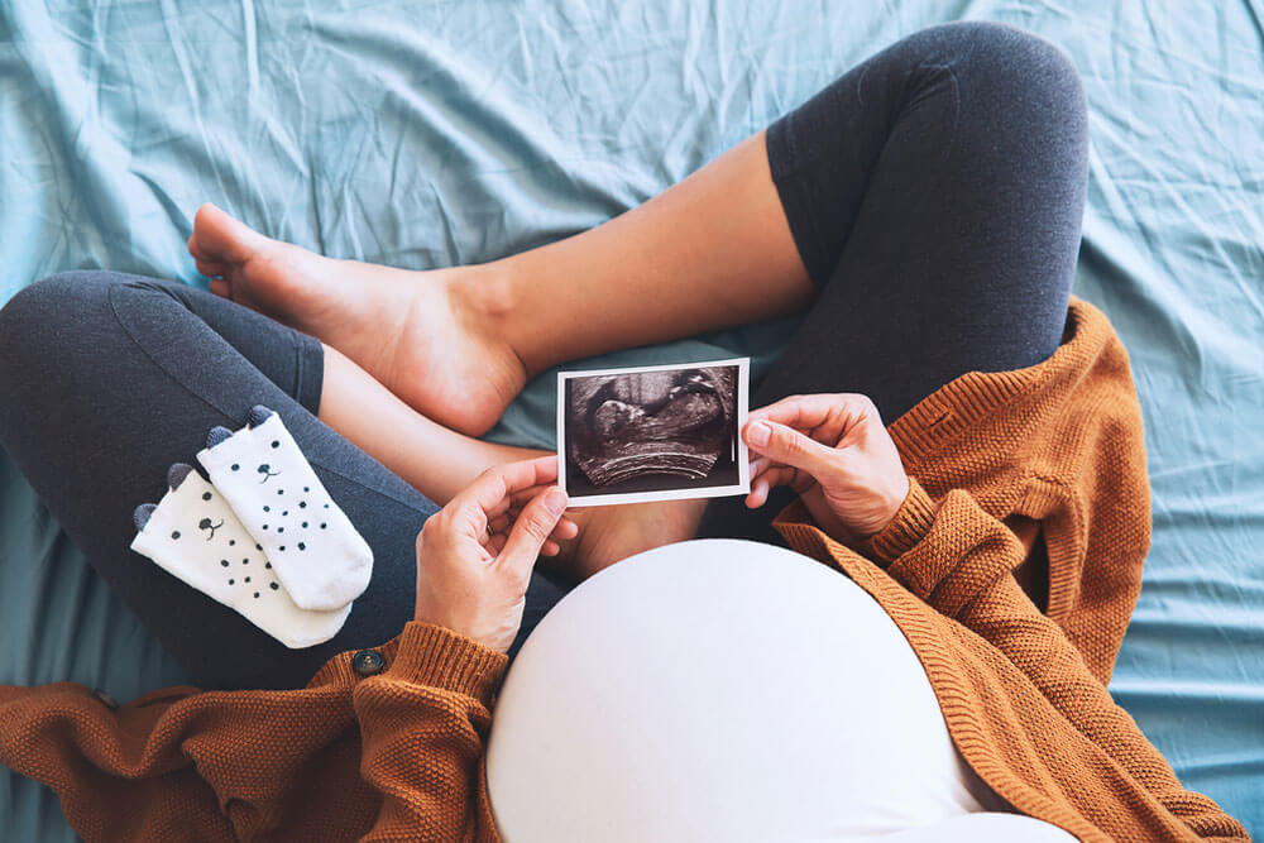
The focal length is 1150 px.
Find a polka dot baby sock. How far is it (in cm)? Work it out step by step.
Location: (223, 559)
Endpoints: (144, 503), (319, 642)
Apparent size = √((319 - 144)² + (642 - 503)²) = 223 px
Real size ≈ 12.3 cm
Depth = focal length × real size / apparent size = 1150 × 12.3 / 223 = 63.4 cm
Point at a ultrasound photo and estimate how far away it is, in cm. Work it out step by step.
Location: (654, 434)
Endpoints: (558, 444), (745, 421)
Apparent size = √((745 - 558)² + (444 - 421)²) = 188 px
Real size ≈ 10.5 cm
Depth = focal length × real size / apparent size = 1150 × 10.5 / 188 = 64.2 cm
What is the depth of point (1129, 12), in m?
0.913
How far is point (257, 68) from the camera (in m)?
0.849
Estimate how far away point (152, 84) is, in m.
0.836
